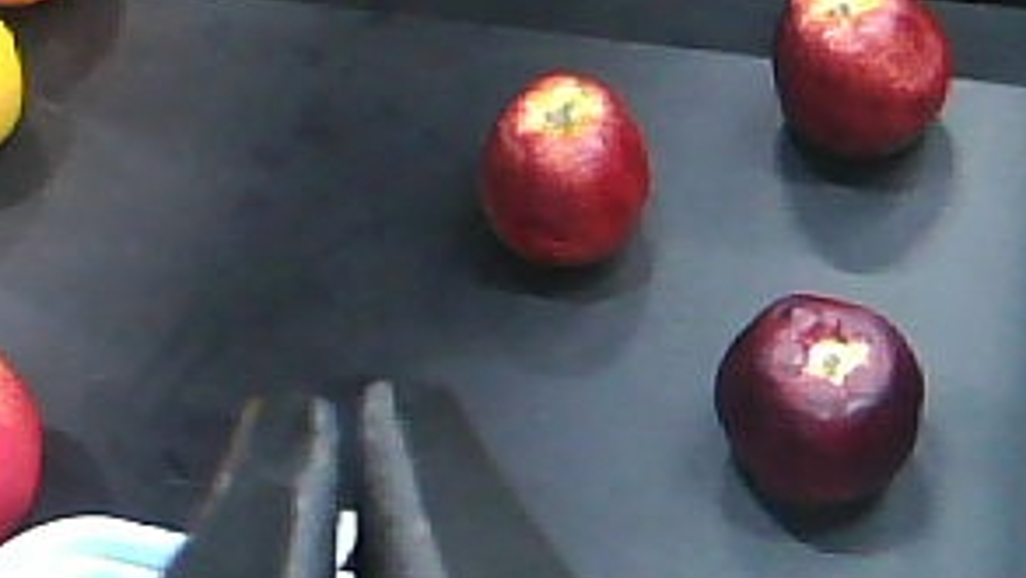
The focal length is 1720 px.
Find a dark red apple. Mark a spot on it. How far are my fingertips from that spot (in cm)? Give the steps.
Where the fingertips would meet: at (342, 507), depth ≈ 12.0 cm
Dark red apple: at (817, 387), depth ≈ 60.3 cm
Ahead = object depth - fingertip depth = 60.3 - 12.0 = 48.3 cm
Right of the fingertips ≈ 16.7 cm
Down from the fingertips ≈ 7.8 cm
Straight-line distance = √(ahead² + right² + down²) = √(48.3² + 16.7² + 7.8²) = 51.7 cm
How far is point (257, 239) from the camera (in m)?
0.755
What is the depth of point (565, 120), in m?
0.690
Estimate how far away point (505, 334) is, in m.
0.721
